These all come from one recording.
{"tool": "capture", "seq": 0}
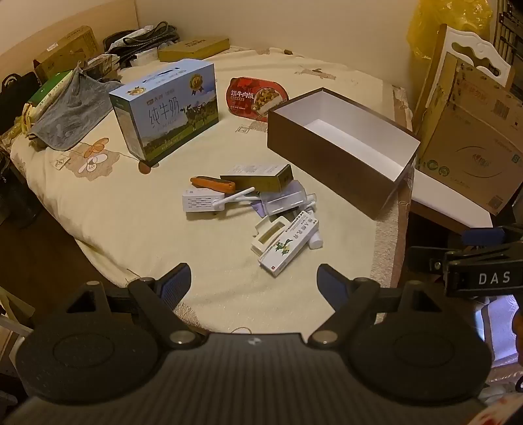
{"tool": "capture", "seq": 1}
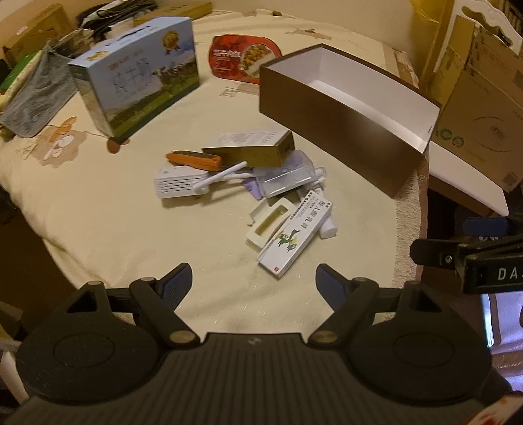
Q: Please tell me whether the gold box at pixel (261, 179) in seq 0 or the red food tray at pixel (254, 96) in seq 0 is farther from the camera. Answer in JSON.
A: {"result": "red food tray"}
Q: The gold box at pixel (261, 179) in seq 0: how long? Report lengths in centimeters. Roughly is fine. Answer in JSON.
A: {"result_cm": 14}
